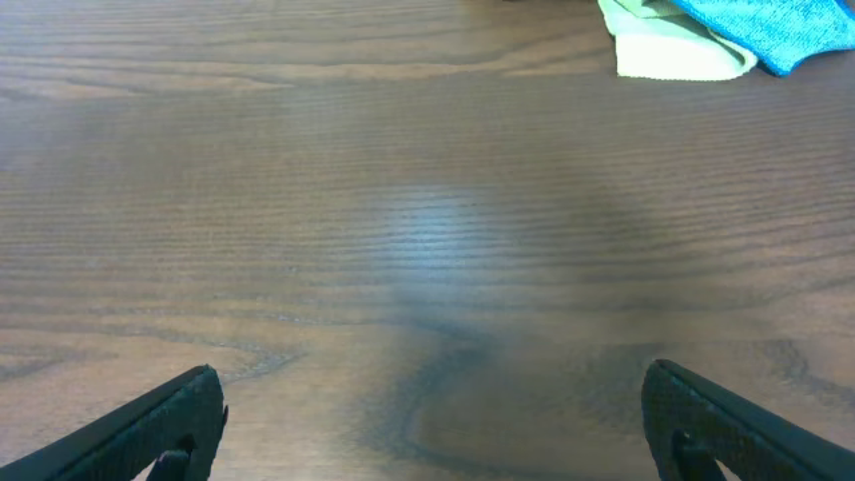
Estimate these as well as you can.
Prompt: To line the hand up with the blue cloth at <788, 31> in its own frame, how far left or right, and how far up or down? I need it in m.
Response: Move the gripper 0.212m right and 0.077m up.

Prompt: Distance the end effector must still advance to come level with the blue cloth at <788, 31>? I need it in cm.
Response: Still 20.8cm.

